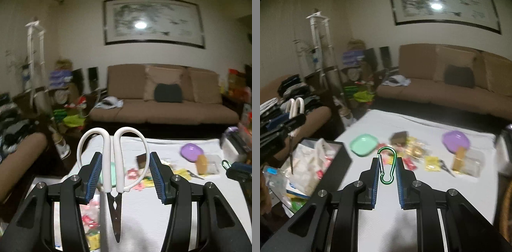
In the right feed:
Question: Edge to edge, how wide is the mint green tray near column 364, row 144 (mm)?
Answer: Around 134 millimetres, I'd say.

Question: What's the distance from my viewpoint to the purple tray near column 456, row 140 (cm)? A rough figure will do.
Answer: It's 50 centimetres away.

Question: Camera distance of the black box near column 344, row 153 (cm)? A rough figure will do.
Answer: It's about 45 centimetres away.

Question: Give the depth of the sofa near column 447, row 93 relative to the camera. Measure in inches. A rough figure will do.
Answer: It's roughly 40 inches from the lens.

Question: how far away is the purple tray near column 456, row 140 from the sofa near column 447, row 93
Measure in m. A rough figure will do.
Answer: Somewhere around 0.70 metres.

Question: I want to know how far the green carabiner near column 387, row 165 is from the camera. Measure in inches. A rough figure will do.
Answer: The green carabiner near column 387, row 165 sits about 19 inches away.

